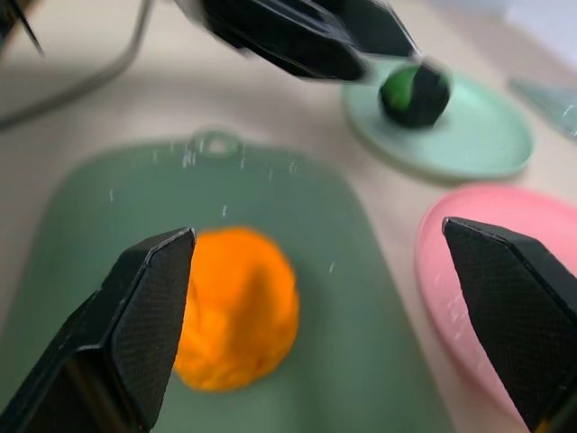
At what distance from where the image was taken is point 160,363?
0.239ft

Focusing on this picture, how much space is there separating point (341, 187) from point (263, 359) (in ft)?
0.554

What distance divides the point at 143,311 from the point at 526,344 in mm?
74

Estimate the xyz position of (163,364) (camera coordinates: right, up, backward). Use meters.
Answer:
(-0.025, -0.031, -0.074)

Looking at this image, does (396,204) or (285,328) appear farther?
(396,204)

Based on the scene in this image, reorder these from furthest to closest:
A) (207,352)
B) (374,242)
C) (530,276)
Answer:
(374,242) > (207,352) > (530,276)

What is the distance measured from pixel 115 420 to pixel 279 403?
13.1cm

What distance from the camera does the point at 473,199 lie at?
0.292 meters

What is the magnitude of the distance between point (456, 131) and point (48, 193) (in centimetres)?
37.3

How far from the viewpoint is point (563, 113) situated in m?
0.452

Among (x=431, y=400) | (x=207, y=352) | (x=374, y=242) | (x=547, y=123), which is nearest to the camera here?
(x=207, y=352)

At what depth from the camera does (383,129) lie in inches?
14.01

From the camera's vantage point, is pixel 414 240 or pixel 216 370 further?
pixel 414 240

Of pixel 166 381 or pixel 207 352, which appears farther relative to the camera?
pixel 207 352

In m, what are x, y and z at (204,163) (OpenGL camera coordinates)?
(-0.062, 0.041, -0.278)

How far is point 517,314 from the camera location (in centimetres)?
7.0

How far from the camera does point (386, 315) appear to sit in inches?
8.65

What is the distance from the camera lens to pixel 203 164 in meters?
0.277

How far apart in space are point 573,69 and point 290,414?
66.2 cm

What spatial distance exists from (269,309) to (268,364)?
0.029 m

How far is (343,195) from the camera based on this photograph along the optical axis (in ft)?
0.934

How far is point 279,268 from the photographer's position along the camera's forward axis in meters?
0.166

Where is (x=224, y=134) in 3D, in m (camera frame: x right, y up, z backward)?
(-0.051, 0.070, -0.306)
